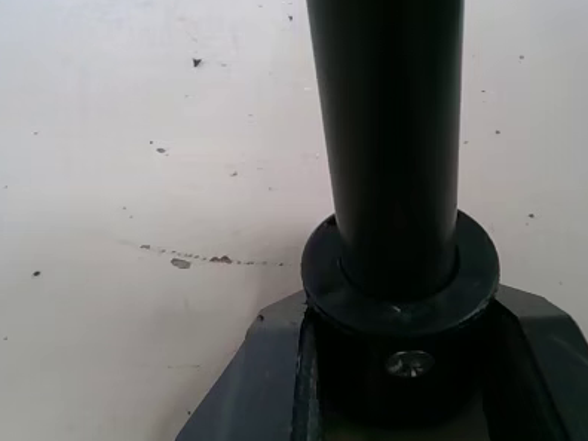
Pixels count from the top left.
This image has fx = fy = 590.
> Estimate the distance between the camera and the spot at pixel (x=331, y=284). (Unit: centimeters)
about 8.1 cm
> Estimate the distance between the camera and the spot at pixel (x=74, y=415). (Unit: centimeters)
about 10.0 cm
> Estimate the distance between the camera and the spot at pixel (x=340, y=199). (Unit: centimeters)
about 7.5 cm
> Estimate the distance between the camera and the spot at pixel (x=187, y=366). (Unit: centimeters)
about 10.4 cm
> Estimate the distance between the camera and the spot at pixel (x=521, y=312). (Unit: centimeters)
about 7.7 cm
> Estimate the distance between the camera and the spot at pixel (x=141, y=358). (Unit: centimeters)
about 10.6 cm
> For this image, is the spot at pixel (x=328, y=21) less than 5 cm away from the camera? Write 1 for yes and 0 for no.
0
> What's the length of the vector from the spot at pixel (x=74, y=415) to the spot at pixel (x=331, y=284) in centimeters?
about 5.2 cm
